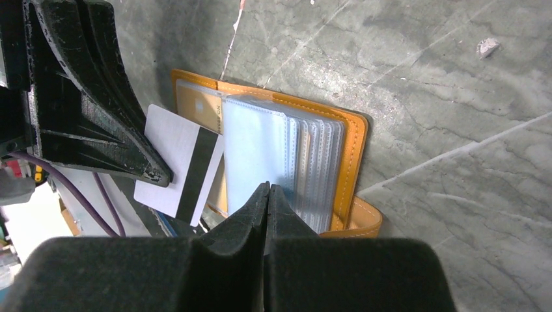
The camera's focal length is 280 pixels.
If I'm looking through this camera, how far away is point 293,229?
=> 9 cm
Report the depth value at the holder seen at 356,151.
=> 13 cm
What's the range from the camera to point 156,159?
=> 19 cm
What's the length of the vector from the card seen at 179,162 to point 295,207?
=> 9 cm
